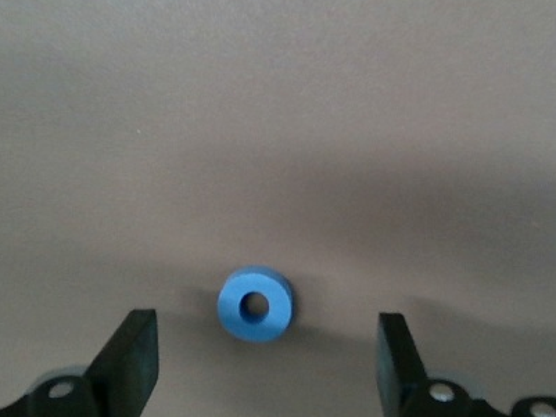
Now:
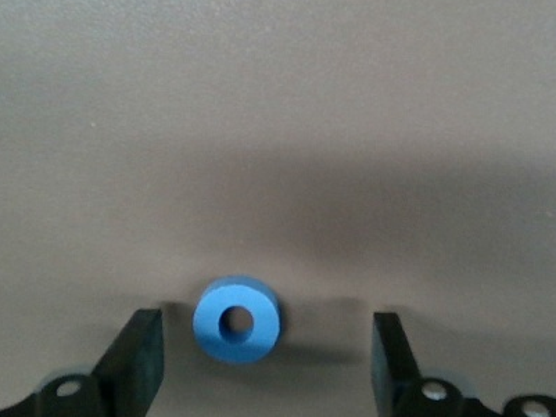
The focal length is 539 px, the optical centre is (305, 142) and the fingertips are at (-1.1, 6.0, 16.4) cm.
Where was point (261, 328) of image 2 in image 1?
[275, 312]
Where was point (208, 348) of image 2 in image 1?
[230, 327]
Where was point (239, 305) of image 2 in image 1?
[256, 291]
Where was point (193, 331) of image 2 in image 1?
[217, 312]
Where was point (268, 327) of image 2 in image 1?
[281, 311]
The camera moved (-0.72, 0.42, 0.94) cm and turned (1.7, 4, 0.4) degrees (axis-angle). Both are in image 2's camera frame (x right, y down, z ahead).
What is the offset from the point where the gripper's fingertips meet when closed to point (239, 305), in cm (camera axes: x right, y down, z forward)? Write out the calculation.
Match in image 1: (256, 291)
Lens distortion: small
With the camera's turn undone = (256, 291) rotated by (-1.7, -4, -0.4) degrees = (218, 310)
Parallax in x = 218 - 239 = -21 px
Pixels from centre = 218 - 305 = -87 px
Depth = (focal length · move right - pixels from centre · move ahead) / parallax = (539 · (-0.72) - (-87) · 0.94) / (-21) = (-388.08 - (-81.78)) / (-21) = -306.3 / (-21) = 14.6 cm
Right of the camera = (x - centre x) · depth / focal length = (239 - 305) · 14.6 / 539 = -1.8 cm
Down from the camera = (y - centre y) · depth / focal length = (305 - 142) · 14.6 / 539 = 4.4 cm
From the fingertips = (right, down, depth) - fingertips = (-1.8, 4.4, 14.6) - (-1.1, 6.0, 16.4) = (-0.7, -1.6, -1.8) cm
Is that point where the fingertips would close? maybe
